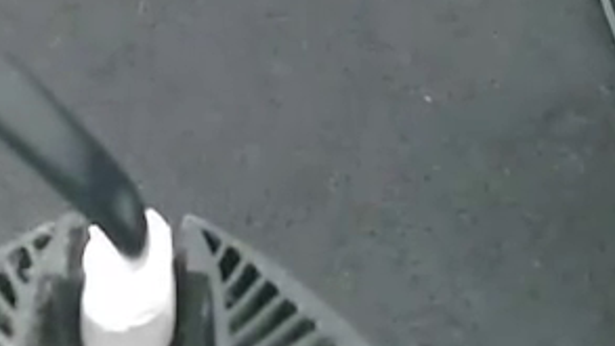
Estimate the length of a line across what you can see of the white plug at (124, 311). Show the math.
Physical span ≈ 1.2 cm
Edges: (80, 311), (175, 311)
Span in pixels = 175 - 80 = 95 px
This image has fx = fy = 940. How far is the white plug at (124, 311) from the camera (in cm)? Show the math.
Depth = focal length × physical span / span in pixels = 940 × 1.2 / 95 = 11.9 cm
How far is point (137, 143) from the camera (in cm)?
29.0
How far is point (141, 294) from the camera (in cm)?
11.5
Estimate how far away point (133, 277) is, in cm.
11.5
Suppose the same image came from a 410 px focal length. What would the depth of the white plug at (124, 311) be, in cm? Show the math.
Depth = focal length × physical span / span in pixels = 410 × 1.2 / 95 = 5.2 cm
